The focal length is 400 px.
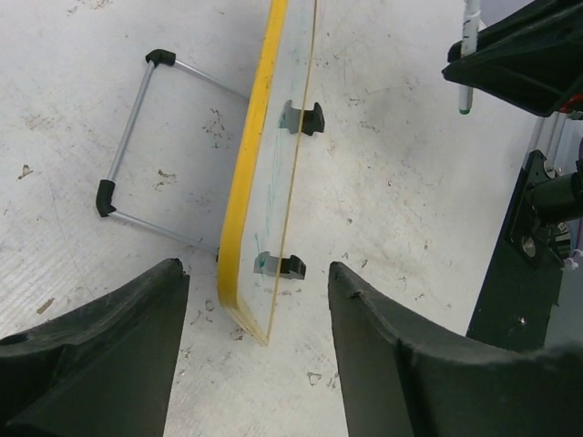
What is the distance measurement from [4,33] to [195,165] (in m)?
0.165

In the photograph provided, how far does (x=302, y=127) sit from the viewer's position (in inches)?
15.15

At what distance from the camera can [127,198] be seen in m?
0.289

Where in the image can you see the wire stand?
(127, 134)

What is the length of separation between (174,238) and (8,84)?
15.9 cm

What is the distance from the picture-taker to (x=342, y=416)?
34.0 centimetres

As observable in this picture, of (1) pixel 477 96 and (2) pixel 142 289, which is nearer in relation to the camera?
(2) pixel 142 289

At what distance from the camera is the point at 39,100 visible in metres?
0.274

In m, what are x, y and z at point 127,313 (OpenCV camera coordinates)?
(-0.038, 0.022, 0.089)

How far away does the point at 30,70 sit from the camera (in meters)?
0.275

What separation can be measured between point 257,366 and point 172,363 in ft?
0.654

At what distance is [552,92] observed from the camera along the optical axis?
11.27 inches

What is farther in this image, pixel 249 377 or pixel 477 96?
pixel 477 96

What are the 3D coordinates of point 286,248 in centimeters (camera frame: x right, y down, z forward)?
(-0.5, 2.7, 35.3)

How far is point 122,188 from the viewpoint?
0.289 meters

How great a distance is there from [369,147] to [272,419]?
0.958 ft

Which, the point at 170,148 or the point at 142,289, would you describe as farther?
the point at 170,148

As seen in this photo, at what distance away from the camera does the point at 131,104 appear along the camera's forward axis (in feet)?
1.017
